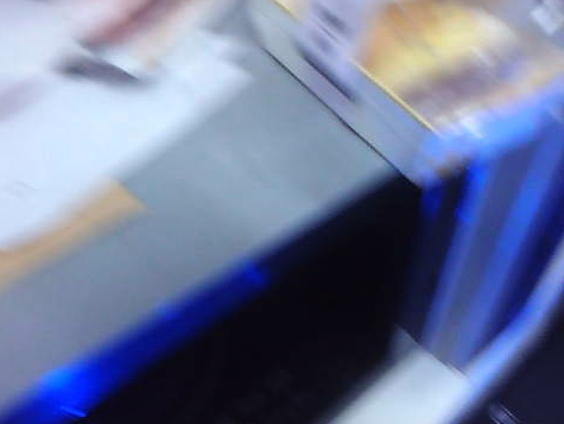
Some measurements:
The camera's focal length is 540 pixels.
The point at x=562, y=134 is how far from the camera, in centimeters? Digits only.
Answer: 24.8
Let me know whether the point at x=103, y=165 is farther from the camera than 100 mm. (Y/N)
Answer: Y
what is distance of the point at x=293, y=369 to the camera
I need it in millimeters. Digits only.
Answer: 383
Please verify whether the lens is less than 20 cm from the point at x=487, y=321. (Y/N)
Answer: N
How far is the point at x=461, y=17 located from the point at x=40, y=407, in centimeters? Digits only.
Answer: 18.6
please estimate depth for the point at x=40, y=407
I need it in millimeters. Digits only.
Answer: 148
